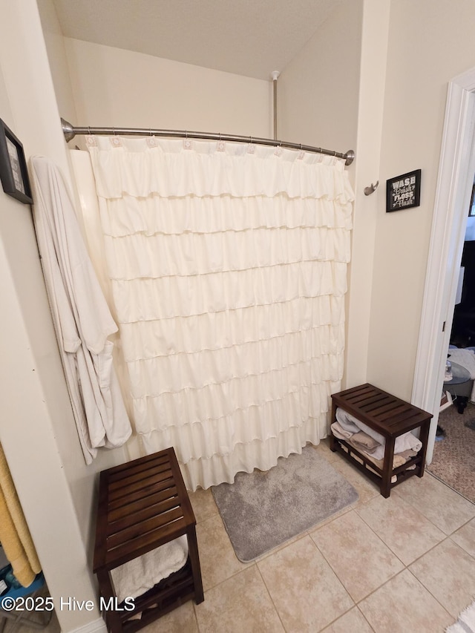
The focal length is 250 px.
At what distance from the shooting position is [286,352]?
1568 mm

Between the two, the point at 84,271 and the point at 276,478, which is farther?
the point at 276,478

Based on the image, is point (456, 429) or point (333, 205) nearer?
point (333, 205)

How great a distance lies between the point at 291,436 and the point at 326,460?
0.30m

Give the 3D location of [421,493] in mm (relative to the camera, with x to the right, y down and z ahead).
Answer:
(1077, 1040, 1477)

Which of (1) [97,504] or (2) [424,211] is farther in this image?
(2) [424,211]

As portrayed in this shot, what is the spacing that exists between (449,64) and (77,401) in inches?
88.5

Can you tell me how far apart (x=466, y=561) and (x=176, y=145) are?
2.31 m

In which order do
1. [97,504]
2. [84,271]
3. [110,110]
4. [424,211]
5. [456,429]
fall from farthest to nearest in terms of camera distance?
1. [456,429]
2. [110,110]
3. [424,211]
4. [97,504]
5. [84,271]

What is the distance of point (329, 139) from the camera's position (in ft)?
5.40

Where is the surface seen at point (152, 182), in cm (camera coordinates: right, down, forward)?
(-38, -59, 111)

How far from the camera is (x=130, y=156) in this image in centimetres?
108

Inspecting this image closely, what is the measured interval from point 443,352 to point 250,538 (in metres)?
1.48

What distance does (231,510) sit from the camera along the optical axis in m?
1.44

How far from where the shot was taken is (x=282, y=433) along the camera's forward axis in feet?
5.63

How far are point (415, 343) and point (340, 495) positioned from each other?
1.02 m

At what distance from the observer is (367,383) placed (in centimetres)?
192

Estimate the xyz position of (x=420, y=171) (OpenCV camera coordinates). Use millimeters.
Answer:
(994, -790, 1367)

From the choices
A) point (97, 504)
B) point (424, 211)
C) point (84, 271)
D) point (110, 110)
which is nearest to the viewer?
point (84, 271)

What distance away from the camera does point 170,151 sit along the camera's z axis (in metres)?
1.13

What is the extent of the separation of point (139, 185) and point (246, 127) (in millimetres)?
1439

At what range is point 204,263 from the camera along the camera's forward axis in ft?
4.17

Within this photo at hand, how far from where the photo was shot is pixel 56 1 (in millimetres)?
1271
